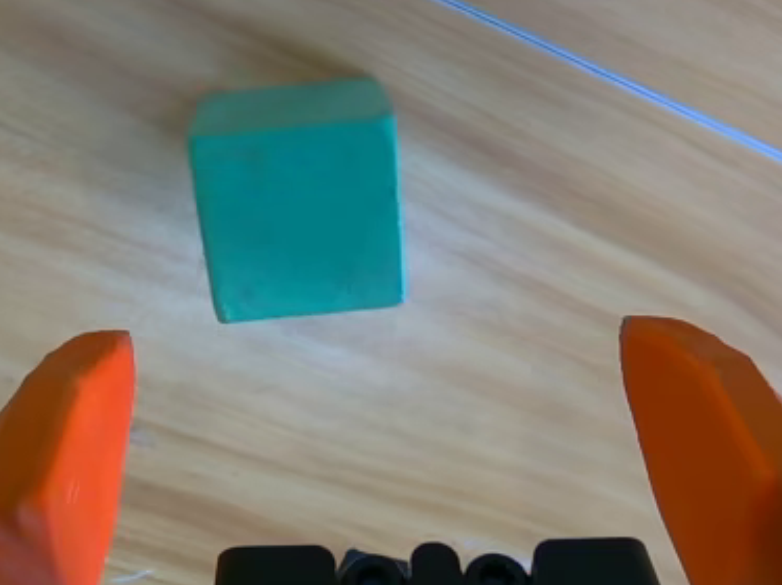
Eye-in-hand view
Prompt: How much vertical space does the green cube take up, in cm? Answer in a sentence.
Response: The green cube rises 4.1 centimeters from the tabletop.

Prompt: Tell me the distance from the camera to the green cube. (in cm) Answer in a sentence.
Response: The scene depth at the green cube is 15.9 centimeters.

